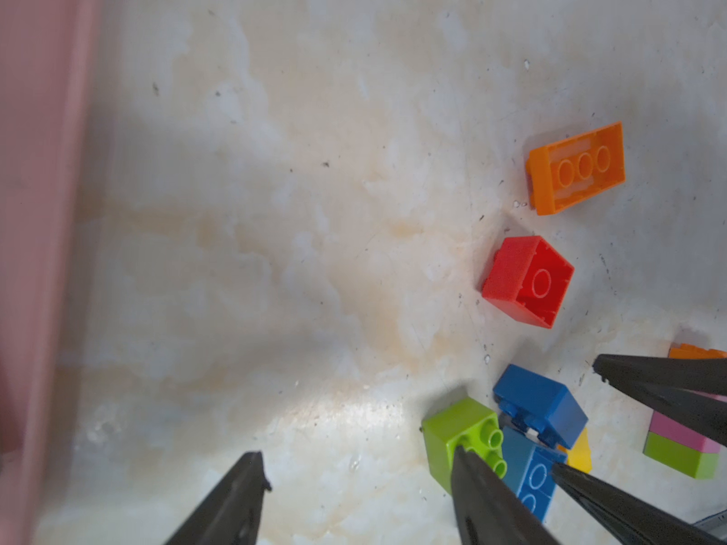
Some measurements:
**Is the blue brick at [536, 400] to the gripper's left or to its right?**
right

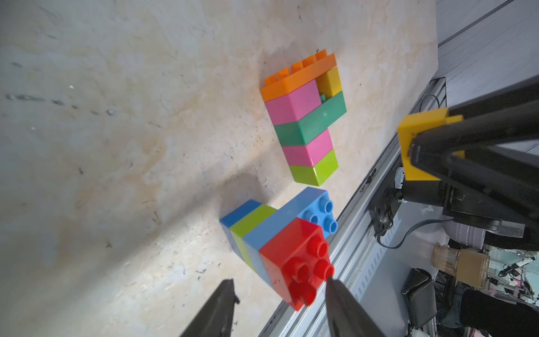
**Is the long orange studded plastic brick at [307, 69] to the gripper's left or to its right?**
right

